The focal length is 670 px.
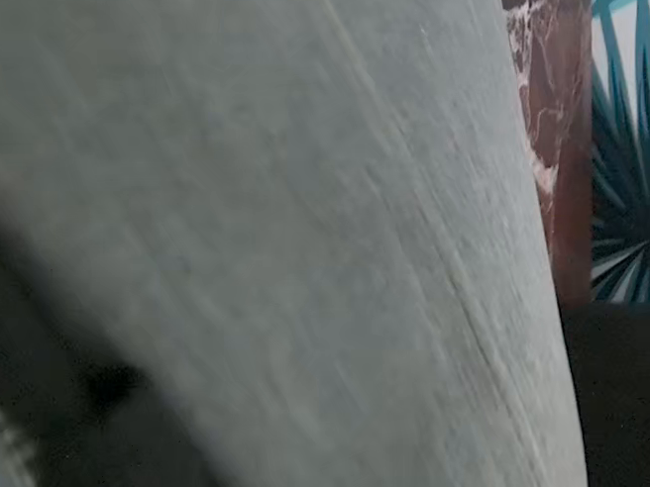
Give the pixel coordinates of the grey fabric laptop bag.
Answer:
(217, 136)

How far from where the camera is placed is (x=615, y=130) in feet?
1.941

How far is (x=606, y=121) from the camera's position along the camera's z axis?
59.6 centimetres

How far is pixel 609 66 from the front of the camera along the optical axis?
1.948 feet

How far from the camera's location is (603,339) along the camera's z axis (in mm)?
445

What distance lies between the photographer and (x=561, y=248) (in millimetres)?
486
